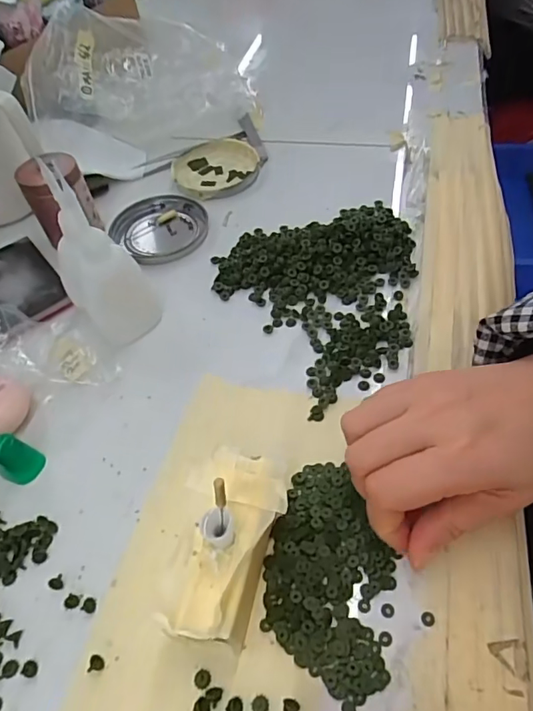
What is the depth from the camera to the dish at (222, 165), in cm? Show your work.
Edge pixels: (174, 181), (259, 156)
Actual size parallel to the image plane: about 8.2 cm
Apparent size = sqrt((259 - 174)^2 + (181 - 156)^2) = 89 px
Focal length: about 510 px
Depth = focal length * actual size / apparent size = 510 * 8.2 / 89 = 47.0 cm
